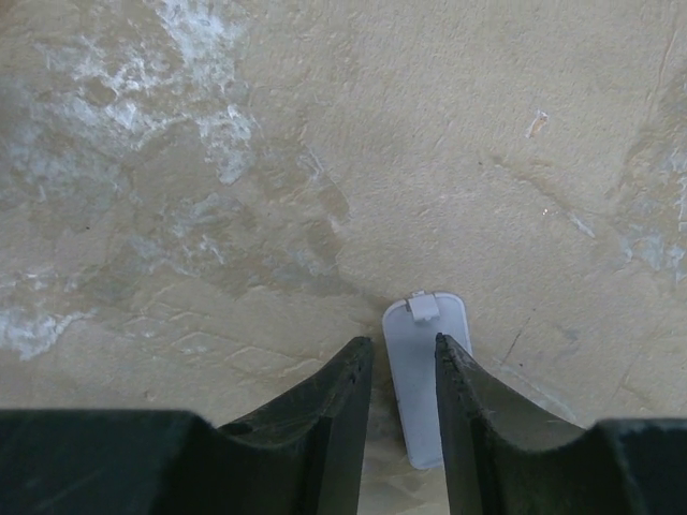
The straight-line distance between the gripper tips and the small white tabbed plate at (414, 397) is 0.8 inches.
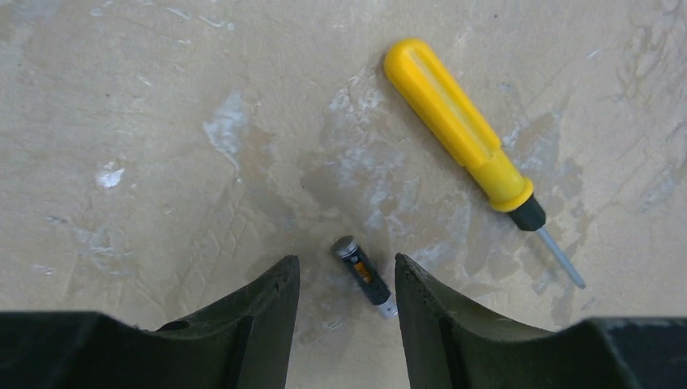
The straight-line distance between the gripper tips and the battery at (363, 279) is 0.4 inches.
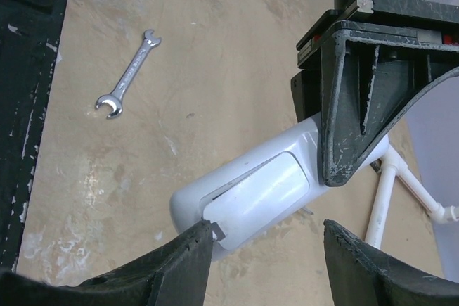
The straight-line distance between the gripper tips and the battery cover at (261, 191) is 0.9 inches.
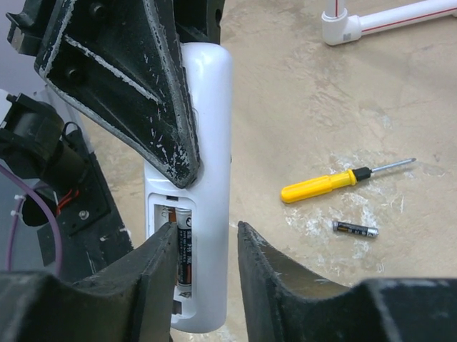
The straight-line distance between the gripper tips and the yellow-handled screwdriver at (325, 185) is 9.0 inches.
